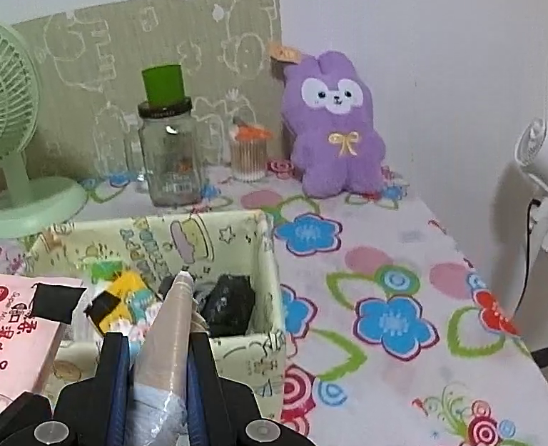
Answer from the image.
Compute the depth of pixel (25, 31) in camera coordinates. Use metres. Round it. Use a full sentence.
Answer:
Seen from the camera, pixel (25, 31) lies at a depth of 0.56 m.
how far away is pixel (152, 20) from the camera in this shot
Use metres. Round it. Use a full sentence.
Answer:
The camera sees pixel (152, 20) at a depth of 0.59 m.
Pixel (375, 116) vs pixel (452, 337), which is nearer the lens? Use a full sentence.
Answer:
Comparing pixel (375, 116) with pixel (452, 337), the nearer to the camera is pixel (452, 337).
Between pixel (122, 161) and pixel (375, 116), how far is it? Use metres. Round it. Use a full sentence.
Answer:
Going straight from pixel (375, 116) to pixel (122, 161) covers 0.43 m.
